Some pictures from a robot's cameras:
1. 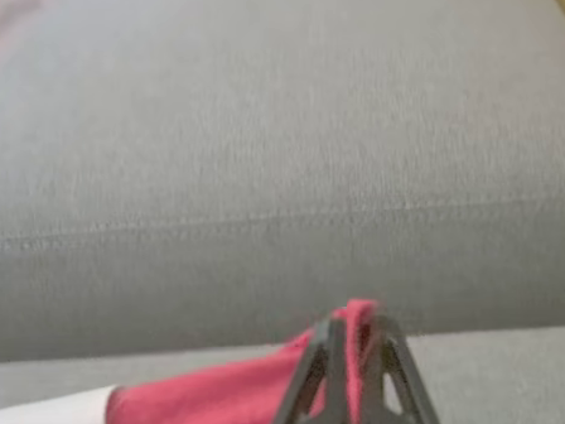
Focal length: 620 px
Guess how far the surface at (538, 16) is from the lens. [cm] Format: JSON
{"value_cm": 53.7}
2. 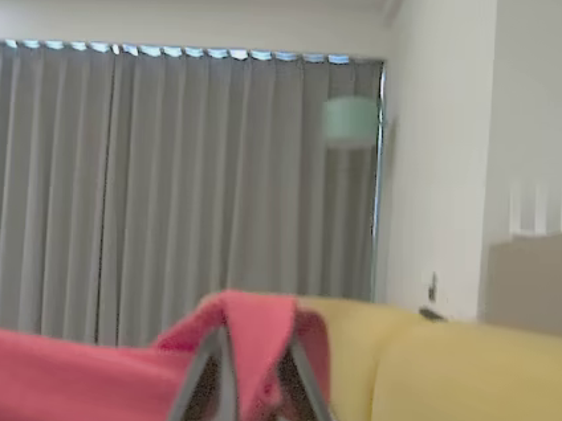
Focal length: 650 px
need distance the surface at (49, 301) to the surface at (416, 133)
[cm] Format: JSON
{"value_cm": 226.3}
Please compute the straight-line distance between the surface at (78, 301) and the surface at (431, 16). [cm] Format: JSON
{"value_cm": 239.8}
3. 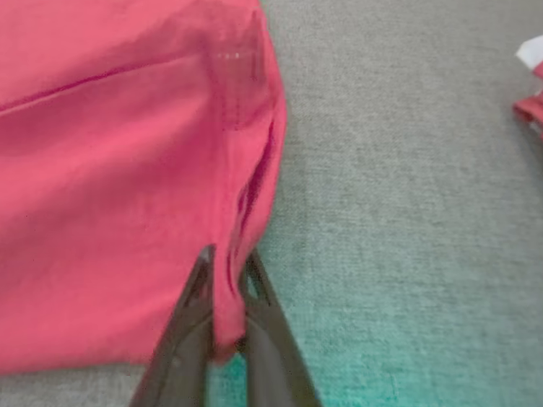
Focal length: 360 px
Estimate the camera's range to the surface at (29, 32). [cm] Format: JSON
{"value_cm": 14.9}
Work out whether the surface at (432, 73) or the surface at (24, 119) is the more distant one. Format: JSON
{"value": "surface at (432, 73)"}
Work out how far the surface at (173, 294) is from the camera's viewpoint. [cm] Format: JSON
{"value_cm": 9.0}
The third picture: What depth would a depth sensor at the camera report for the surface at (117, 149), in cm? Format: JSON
{"value_cm": 10.5}
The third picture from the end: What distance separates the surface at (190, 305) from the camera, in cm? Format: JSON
{"value_cm": 41.0}
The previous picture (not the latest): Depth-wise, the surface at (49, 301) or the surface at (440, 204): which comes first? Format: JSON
{"value": "surface at (440, 204)"}
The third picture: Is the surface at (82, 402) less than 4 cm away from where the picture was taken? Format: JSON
{"value": false}
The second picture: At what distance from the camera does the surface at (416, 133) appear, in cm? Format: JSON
{"value_cm": 290.6}
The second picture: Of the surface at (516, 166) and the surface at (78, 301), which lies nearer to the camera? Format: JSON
{"value": "surface at (516, 166)"}
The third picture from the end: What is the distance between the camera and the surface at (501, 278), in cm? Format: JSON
{"value_cm": 38.5}
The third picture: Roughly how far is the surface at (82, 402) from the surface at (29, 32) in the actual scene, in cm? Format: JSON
{"value_cm": 15.7}
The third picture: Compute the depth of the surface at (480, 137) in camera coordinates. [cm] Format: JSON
{"value_cm": 14.2}
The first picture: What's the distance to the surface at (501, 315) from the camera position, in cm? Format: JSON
{"value_cm": 39.0}
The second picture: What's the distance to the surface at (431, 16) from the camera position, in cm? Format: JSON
{"value_cm": 280.0}
